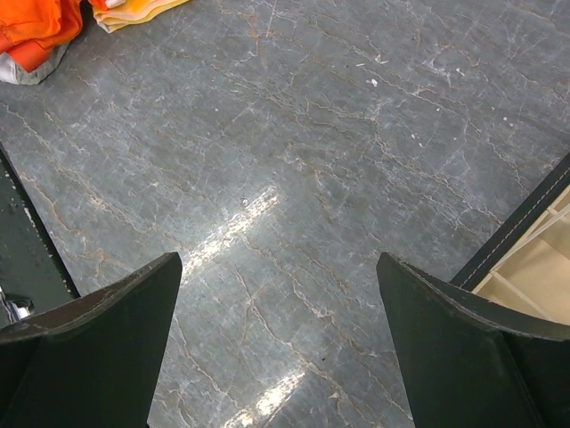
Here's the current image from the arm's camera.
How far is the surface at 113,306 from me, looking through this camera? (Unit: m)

Approx. 0.091 meters.

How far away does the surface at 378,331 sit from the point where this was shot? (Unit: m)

Approx. 0.283 meters.

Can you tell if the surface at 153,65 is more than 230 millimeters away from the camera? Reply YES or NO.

YES.

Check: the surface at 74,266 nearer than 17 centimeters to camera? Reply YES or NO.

NO.

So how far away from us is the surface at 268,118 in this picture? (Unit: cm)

Approx. 33.9 centimeters.

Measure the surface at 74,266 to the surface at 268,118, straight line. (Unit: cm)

Approx. 24.4 centimeters.

